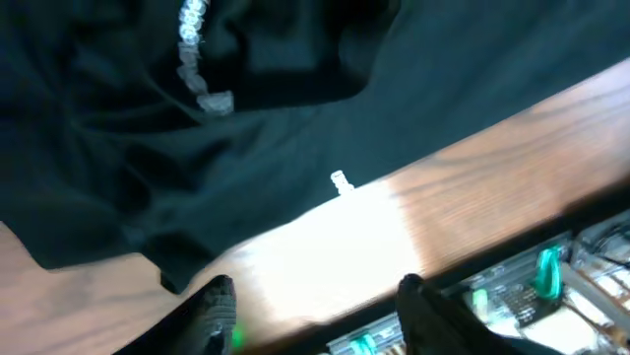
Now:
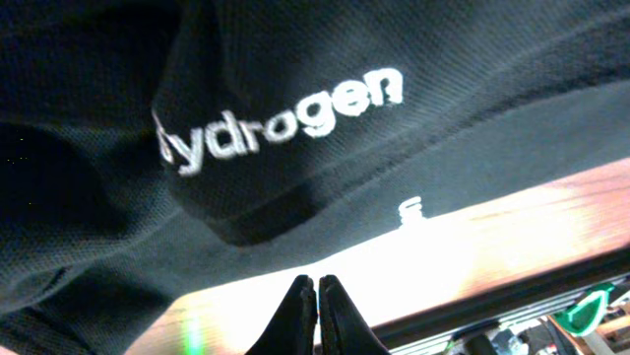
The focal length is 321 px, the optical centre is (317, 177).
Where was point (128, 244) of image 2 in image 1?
[197, 198]
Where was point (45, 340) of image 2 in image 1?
[158, 257]
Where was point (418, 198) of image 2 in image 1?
[340, 170]
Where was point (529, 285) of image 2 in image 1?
[489, 255]
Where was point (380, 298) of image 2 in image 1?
[360, 268]
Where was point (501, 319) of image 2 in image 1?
[472, 286]
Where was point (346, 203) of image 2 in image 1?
[300, 179]
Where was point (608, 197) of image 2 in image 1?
[502, 168]
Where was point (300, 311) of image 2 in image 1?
on the gripper
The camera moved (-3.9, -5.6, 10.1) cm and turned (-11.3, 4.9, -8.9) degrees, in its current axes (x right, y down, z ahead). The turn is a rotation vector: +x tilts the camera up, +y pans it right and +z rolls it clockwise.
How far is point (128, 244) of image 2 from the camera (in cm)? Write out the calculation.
In image 1: (197, 198)
Lens distortion: small
Without the rotation = (197, 198) rotated by (11.3, -4.9, 8.9) degrees = (166, 112)
Parallax in y = 112 − 244 = -132 px
Pixels from centre = 112 − 177 = -65 px
Depth = (focal length × move down − pixels from centre × move ahead) / parallax = (321 × (-5.6) − (-65) × 10.1) / (-132) = (-1797.6 − (-656.5)) / (-132) = -1141.1 / (-132) = 8.6 cm
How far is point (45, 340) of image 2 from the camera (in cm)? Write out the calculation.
In image 1: (158, 257)
Lens distortion: small
Without the rotation = (158, 257) rotated by (11.3, -4.9, 8.9) degrees = (120, 166)
Parallax in y = 166 − 340 = -174 px
Pixels from centre = 166 − 177 = -11 px
Depth = (focal length × move down − pixels from centre × move ahead) / parallax = (321 × (-5.6) − (-11) × 10.1) / (-174) = (-1797.6 − (-111.1)) / (-174) = -1686.5 / (-174) = 9.7 cm
